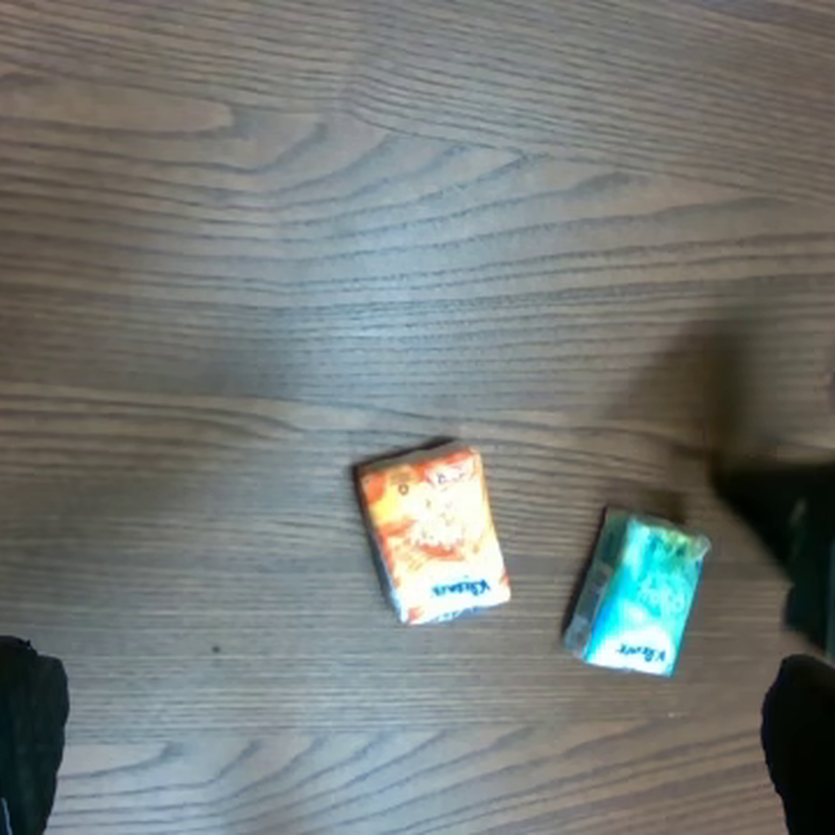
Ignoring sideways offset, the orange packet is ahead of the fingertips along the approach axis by 20.8cm.
